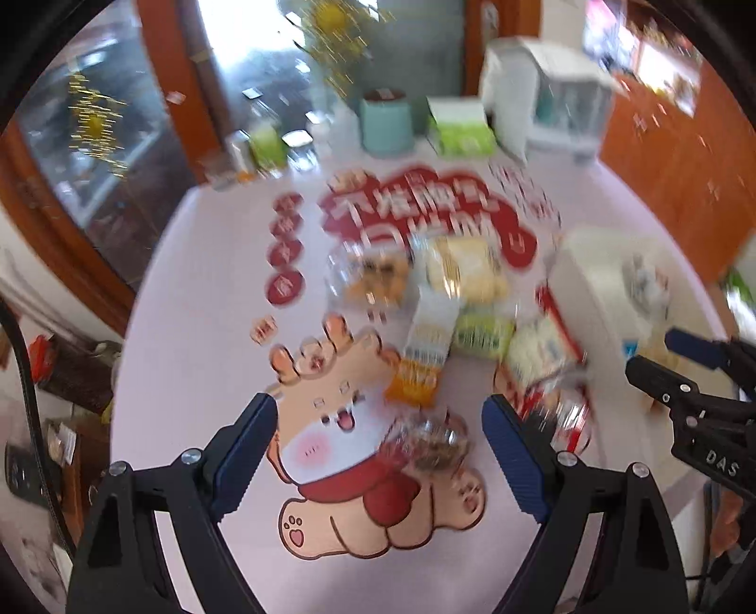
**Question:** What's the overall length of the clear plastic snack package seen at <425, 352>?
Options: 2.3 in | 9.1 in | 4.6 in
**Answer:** 4.6 in

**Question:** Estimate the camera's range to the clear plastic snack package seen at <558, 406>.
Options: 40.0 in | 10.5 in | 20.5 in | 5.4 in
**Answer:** 10.5 in

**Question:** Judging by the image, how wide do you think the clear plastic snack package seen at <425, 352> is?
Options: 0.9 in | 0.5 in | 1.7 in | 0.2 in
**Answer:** 1.7 in

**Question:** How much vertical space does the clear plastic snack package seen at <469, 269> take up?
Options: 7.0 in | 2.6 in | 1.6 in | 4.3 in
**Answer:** 1.6 in

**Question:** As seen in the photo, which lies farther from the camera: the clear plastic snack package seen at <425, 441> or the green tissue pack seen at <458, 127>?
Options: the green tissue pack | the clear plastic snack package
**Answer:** the green tissue pack

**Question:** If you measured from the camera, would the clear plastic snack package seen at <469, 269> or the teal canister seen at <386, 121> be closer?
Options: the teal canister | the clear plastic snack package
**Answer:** the clear plastic snack package

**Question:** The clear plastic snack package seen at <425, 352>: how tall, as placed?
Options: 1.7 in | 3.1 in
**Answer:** 1.7 in

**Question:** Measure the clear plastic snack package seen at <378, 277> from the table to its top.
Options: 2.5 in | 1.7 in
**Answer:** 1.7 in

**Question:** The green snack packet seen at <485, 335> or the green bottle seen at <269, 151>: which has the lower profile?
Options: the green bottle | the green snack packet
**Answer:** the green snack packet

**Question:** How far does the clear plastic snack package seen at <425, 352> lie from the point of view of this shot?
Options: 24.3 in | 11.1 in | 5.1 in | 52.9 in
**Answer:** 11.1 in

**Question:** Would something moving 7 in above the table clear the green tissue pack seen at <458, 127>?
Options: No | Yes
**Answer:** Yes

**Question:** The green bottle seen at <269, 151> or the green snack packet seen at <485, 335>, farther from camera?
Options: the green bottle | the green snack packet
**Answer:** the green bottle

